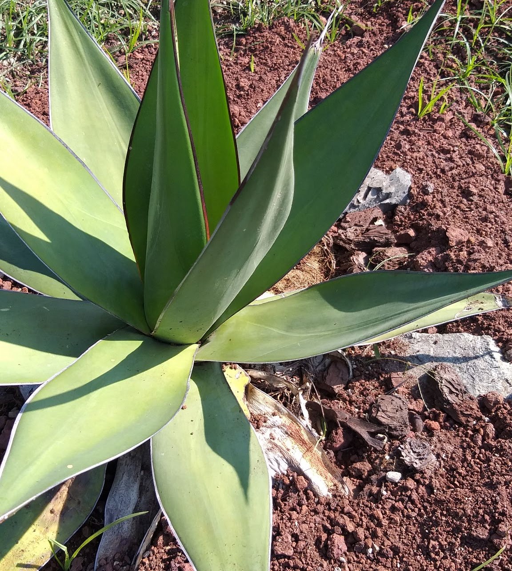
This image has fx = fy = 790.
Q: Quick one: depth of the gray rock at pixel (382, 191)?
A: 110.8 centimetres
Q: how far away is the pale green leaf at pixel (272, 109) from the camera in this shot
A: 86.3 centimetres
